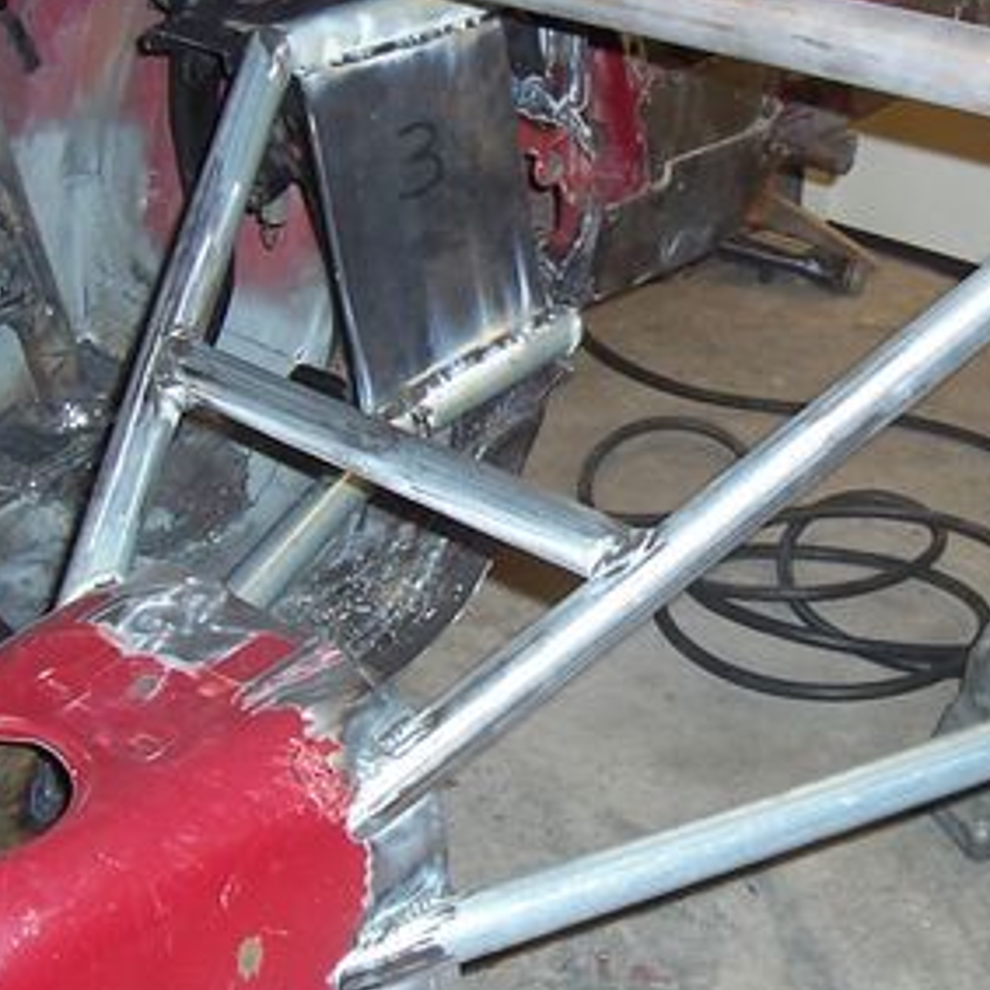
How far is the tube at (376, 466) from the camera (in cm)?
113.0
